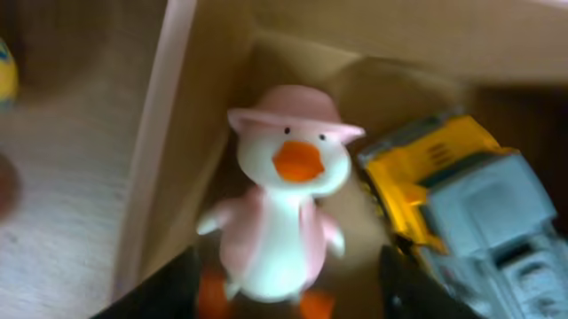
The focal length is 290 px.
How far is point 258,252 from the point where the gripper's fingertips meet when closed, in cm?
3.1

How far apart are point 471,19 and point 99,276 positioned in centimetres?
24.6

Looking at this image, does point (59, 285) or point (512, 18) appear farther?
point (59, 285)

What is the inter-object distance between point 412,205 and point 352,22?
0.282ft

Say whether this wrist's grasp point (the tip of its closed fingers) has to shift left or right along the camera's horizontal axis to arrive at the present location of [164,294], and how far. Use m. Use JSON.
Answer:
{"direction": "left", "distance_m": 0.028}

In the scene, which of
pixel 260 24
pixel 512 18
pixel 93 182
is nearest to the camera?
pixel 512 18

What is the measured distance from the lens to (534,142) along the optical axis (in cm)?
16.9

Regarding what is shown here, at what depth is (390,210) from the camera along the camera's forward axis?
0.131 m

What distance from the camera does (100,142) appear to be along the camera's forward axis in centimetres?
18.4

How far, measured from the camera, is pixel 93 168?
186 mm

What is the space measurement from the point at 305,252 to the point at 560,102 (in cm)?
16.0

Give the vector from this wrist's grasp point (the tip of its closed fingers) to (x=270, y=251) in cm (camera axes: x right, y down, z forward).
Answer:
(-0.5, 0.5, 2.9)

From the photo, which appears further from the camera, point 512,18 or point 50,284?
point 50,284

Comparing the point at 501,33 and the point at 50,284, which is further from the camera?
the point at 50,284

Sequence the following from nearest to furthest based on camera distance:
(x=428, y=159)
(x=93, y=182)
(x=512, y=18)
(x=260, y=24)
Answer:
(x=512, y=18)
(x=428, y=159)
(x=260, y=24)
(x=93, y=182)

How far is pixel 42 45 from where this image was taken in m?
0.180

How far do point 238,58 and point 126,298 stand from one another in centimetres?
13.7

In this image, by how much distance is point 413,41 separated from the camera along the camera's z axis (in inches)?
5.17

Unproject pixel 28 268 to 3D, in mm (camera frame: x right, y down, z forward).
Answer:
(-172, 75, 194)

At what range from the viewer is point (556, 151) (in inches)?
6.66

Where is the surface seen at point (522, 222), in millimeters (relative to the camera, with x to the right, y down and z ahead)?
(83, 22, 99)

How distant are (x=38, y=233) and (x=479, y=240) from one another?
0.252 metres

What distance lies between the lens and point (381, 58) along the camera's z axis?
0.164m

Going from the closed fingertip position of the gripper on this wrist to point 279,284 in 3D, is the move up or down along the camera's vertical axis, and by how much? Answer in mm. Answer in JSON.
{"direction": "down", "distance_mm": 20}

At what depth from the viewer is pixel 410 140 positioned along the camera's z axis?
0.414 ft

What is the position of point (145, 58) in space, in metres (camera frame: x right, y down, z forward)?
(-0.084, -0.062, 0.178)

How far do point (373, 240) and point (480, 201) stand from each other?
0.280ft
